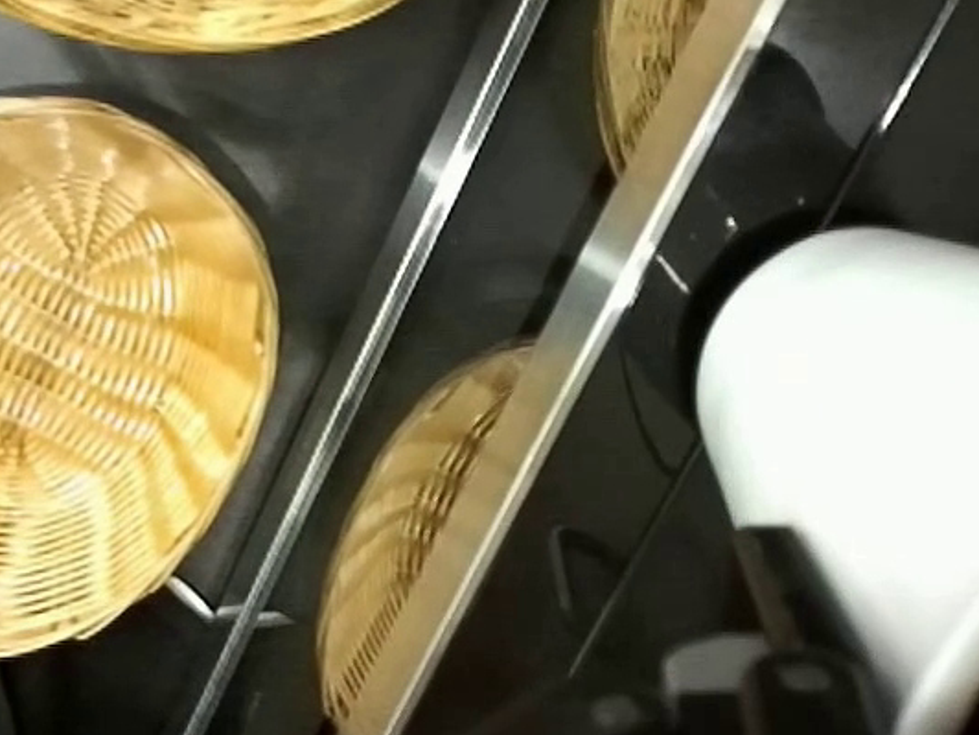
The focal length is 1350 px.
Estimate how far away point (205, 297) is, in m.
0.528
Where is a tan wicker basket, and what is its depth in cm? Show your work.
Location: (418, 474)
Edge pixels: (331, 716), (464, 367)
Size in the image = √((464 − 331)² + (716 − 367)²) = 373 px
Actual size ≈ 15.3 cm
Depth = focal length × actual size / size in the image = 1350 × 15.3 / 373 = 55.4 cm
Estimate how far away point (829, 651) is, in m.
0.131
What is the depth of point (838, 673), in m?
0.127
